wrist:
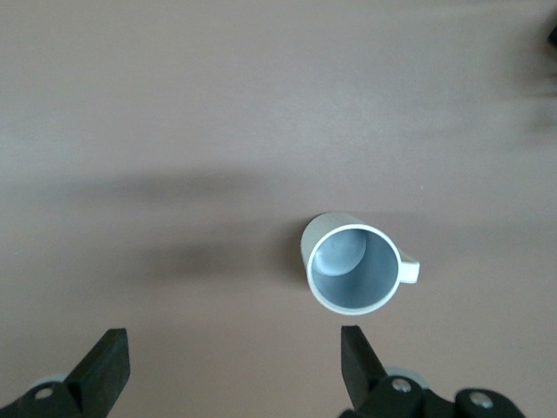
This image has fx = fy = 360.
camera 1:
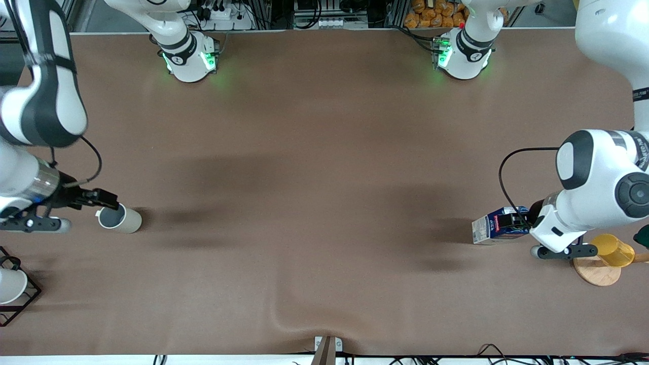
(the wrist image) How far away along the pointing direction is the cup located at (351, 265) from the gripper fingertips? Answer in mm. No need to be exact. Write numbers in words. Two hundred thirty millimetres
